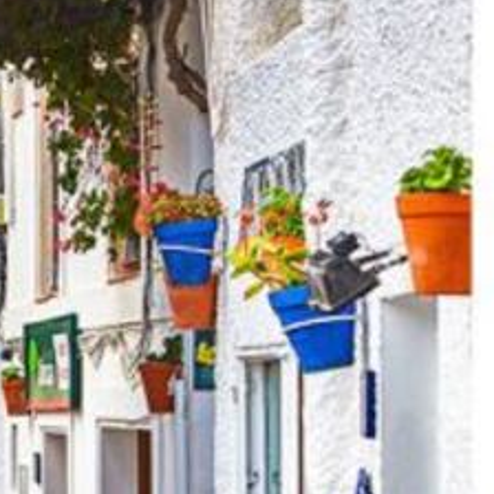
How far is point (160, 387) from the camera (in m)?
14.258
